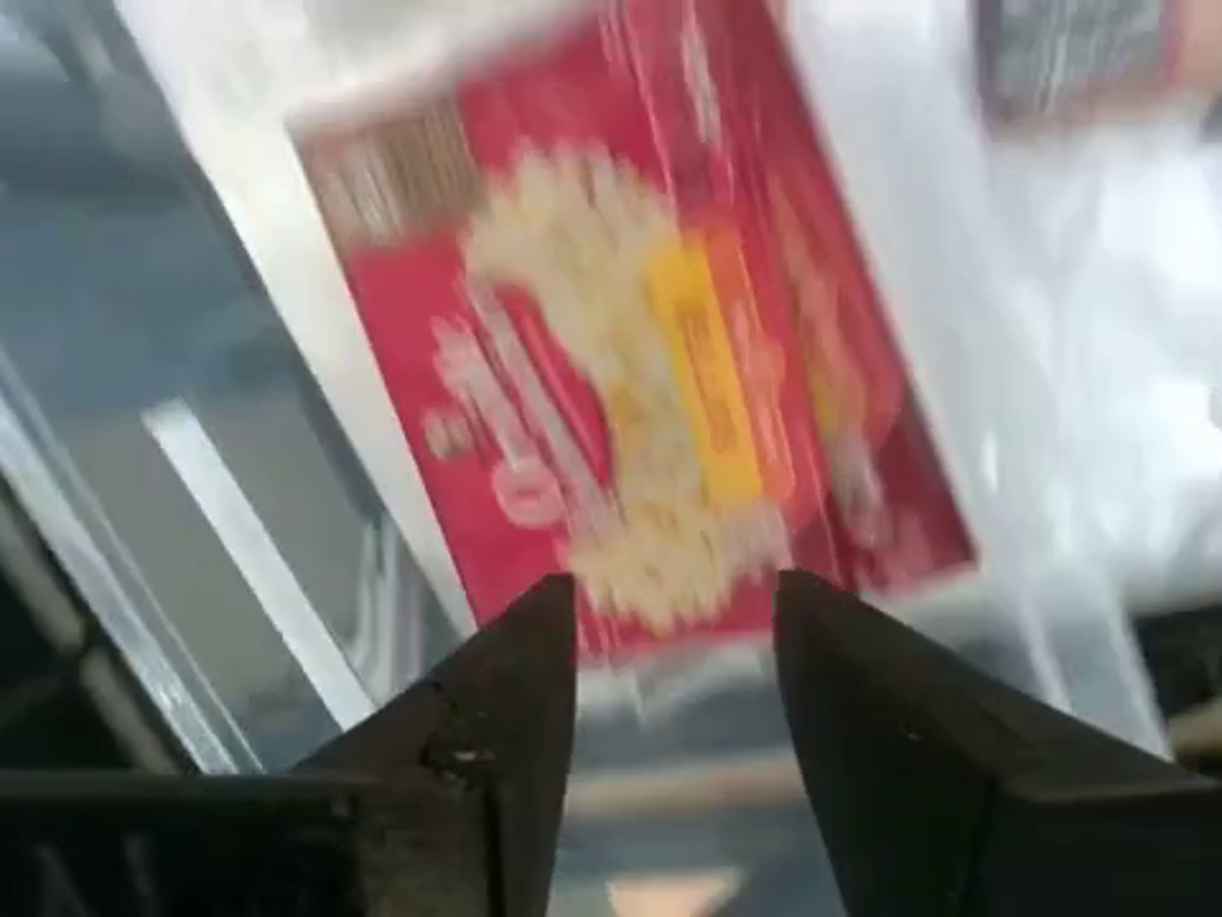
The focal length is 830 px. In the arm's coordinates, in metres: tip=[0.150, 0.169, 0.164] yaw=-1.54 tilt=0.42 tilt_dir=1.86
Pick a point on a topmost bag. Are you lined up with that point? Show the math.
Topmost bag: at (653, 345)
Going straight down, the gripper lands at: (796, 385)
Gap right in the image ≈ -0.031 m
Gap up in the image ≈ 0.008 m
Image right, in the arm's axes = (cos(yaw), sin(yaw)) = (cos(-1.54), sin(-1.54)) = (0.031, -1.000)
Image up, in the arm's axes = (-sin(yaw), cos(yaw)) = (1.000, 0.031)
Move = gap right * image right + gap up * image up = -0.031 * (0.031, -1.000) + 0.008 * (1.000, 0.031) = (0.007, 0.031) m
Goal = tip + move = (0.150, 0.169) + (0.007, 0.031) = (0.157, 0.200) m
Length of the move = sqrt(0.007^2 + 0.031^2) = 0.032 m
Lined up (within 0.02 m)? 0.032 >= 0.02, so no
